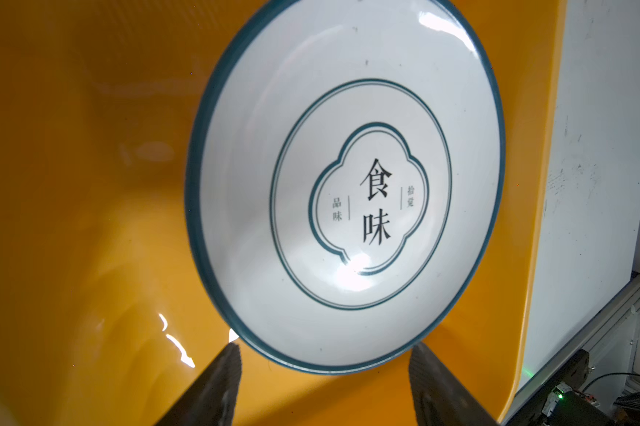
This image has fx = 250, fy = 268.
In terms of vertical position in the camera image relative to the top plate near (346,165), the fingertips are further down.
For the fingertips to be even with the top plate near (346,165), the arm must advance 60 millimeters.
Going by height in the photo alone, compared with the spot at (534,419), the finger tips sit higher.
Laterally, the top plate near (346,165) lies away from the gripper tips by 11 millimeters right.
